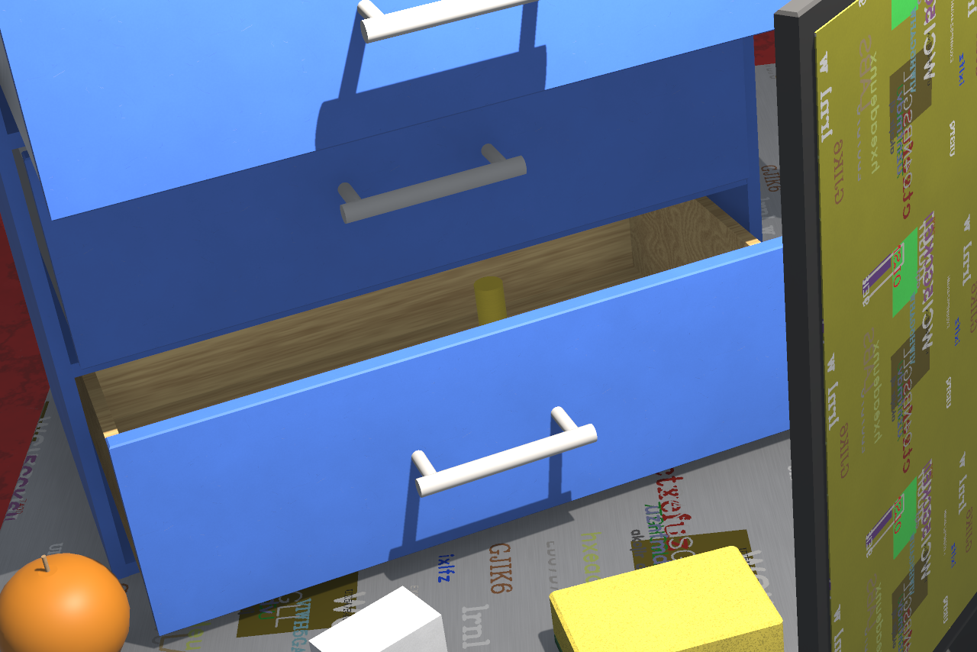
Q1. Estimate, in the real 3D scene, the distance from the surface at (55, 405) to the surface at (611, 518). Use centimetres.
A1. The distance is about 42.7 cm.

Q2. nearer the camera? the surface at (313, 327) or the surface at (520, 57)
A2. The surface at (520, 57) is closer to the camera.

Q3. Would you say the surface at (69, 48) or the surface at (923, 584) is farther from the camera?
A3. That's the surface at (69, 48).

